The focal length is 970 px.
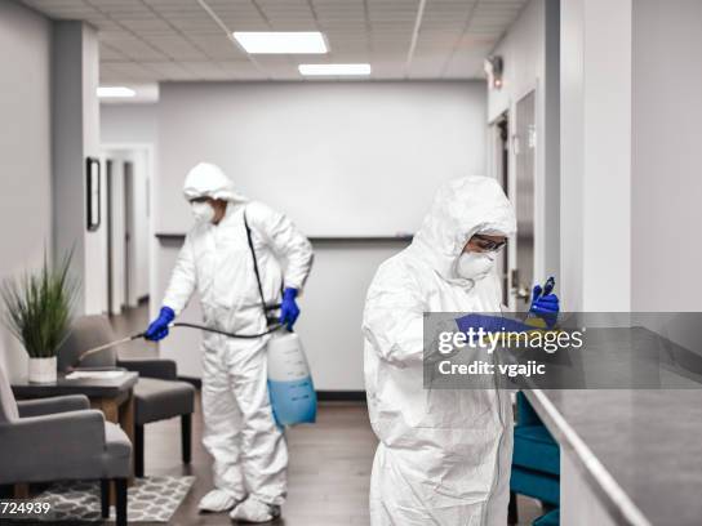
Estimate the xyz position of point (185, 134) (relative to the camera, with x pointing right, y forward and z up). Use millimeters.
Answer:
(-1218, 7115, 943)

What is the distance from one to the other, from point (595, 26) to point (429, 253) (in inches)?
29.3

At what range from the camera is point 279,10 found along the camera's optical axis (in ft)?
15.0

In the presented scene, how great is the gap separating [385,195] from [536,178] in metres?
2.73

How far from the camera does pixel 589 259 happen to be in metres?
2.58

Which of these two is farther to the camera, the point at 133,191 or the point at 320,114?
the point at 133,191

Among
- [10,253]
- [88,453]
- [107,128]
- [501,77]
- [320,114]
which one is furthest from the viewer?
[107,128]

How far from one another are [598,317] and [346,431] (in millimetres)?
3417

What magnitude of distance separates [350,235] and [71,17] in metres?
2.83

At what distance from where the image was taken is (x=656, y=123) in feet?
9.70

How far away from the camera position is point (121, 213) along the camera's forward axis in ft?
38.3

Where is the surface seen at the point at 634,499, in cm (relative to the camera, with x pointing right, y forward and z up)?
(36, 122, -30)

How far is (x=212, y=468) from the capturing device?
4821mm

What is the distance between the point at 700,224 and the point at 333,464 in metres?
2.58

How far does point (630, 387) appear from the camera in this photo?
2.03m

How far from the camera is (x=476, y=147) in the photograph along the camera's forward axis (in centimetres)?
702

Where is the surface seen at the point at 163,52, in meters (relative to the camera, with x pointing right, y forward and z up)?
(-1.12, 5.80, 1.26)

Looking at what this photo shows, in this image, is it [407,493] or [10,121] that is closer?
[407,493]

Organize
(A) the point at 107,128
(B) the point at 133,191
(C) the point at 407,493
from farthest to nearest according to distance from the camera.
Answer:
(B) the point at 133,191
(A) the point at 107,128
(C) the point at 407,493

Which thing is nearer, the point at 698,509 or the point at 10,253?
the point at 698,509

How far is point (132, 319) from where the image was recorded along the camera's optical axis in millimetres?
10956

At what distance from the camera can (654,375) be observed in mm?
2163

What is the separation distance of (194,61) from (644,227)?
12.7 ft
